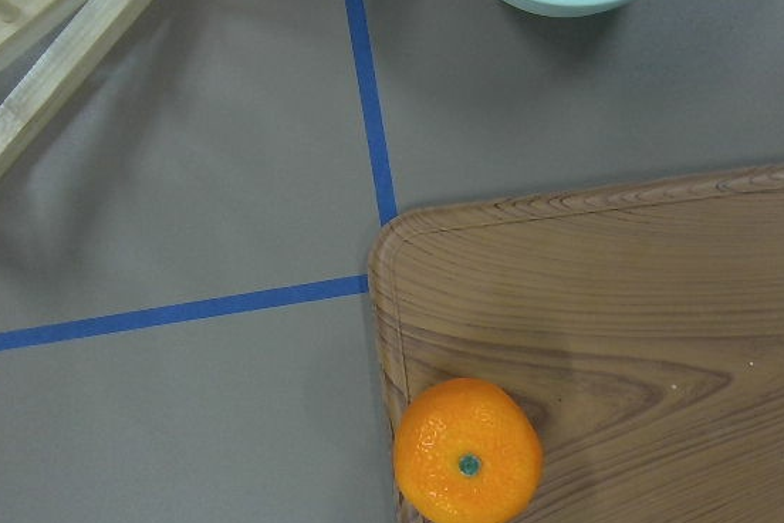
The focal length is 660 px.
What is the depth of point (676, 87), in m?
0.353
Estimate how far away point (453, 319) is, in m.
0.349
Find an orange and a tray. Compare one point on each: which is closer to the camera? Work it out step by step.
Orange: at (467, 448), depth ≈ 29.5 cm
Tray: at (661, 320), depth ≈ 34.3 cm
Depths: 29.5 < 34.3
Closer: orange
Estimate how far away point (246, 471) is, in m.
0.361
